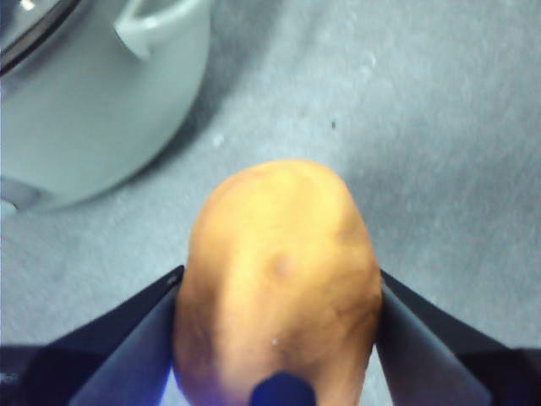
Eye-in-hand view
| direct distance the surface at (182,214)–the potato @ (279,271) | 20.4 centimeters. |
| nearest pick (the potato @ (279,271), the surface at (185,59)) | The potato @ (279,271). |
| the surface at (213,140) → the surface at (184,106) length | 4.1 centimeters. |
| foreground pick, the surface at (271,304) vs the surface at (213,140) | The surface at (271,304). |
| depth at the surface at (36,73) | 15.6 centimeters. |
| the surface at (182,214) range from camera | 27.8 centimeters. |
